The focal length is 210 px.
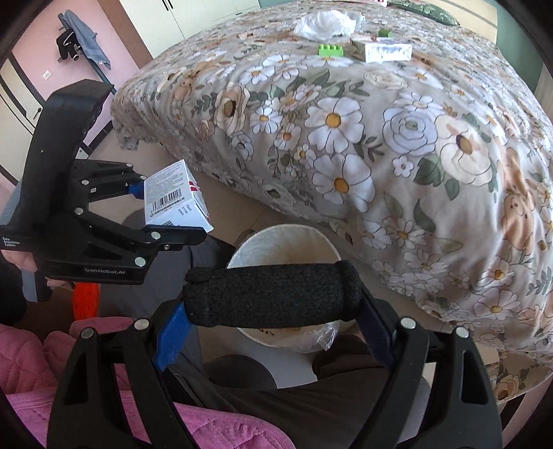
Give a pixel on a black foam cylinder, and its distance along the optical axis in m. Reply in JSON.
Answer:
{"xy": [272, 298], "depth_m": 0.094}

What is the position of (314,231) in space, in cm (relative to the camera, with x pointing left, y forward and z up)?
(-8.0, 42.6, -1.1)

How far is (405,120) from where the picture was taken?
0.177 m

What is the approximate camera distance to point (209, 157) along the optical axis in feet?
1.540

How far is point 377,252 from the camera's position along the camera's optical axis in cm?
28.4

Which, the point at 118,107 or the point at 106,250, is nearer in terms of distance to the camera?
the point at 106,250

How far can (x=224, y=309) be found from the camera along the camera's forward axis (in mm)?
92

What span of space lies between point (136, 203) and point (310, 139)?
3.880ft

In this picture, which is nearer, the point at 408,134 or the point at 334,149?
the point at 408,134

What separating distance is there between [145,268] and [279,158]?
22.6cm

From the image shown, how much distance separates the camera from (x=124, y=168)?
16.8cm

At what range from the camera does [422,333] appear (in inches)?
2.41

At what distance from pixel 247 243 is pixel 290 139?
25.5 cm

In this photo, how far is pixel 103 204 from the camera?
1.146 metres

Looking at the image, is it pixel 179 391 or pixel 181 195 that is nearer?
pixel 181 195

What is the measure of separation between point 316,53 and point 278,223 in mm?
590

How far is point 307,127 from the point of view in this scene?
0.235 meters

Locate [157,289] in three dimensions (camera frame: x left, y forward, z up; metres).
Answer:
(0.191, 0.298, -0.104)
